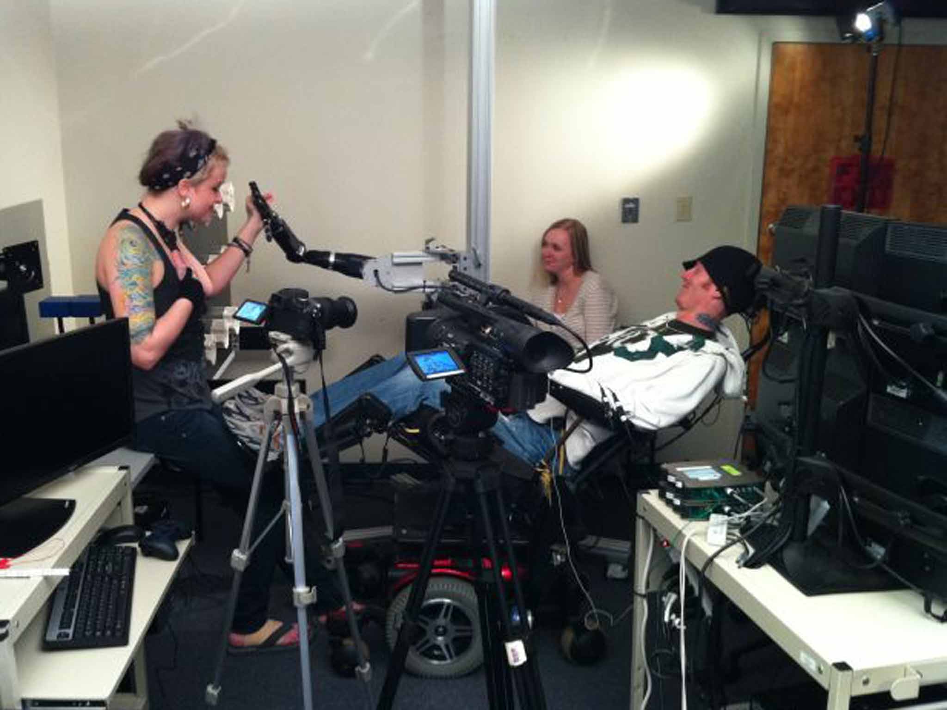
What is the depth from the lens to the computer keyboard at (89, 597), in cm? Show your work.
Edge pixels: (90, 545), (90, 649)
True span parallel to the image plane ≈ 20.0 cm
Apparent span = 649 - 545 = 104 px
Focal length ≈ 900 px
Depth = focal length · true span / apparent span = 900 · 20.0 / 104 = 173.1 cm
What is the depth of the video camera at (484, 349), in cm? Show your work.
Edge pixels: (434, 287), (563, 368)
True span parallel to the image plane ≈ 28.1 cm
Apparent span = √((563 - 434)² + (368 - 287)²) = 152 px
Depth = focal length · true span / apparent span = 900 · 28.1 / 152 = 166.4 cm
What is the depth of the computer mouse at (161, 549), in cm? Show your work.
Edge pixels: (138, 543), (179, 553)
True span parallel to the image plane ≈ 9.1 cm
Apparent span = √((179 - 138)² + (553 - 543)²) = 42 px
Depth = focal length · true span / apparent span = 900 · 9.1 / 42 = 195.0 cm
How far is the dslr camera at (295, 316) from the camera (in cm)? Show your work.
Edge pixels: (233, 314), (356, 320)
True span parallel to the image plane ≈ 27.4 cm
Apparent span = √((356 - 233)² + (320 - 314)²) = 123 px
Depth = focal length · true span / apparent span = 900 · 27.4 / 123 = 200.5 cm
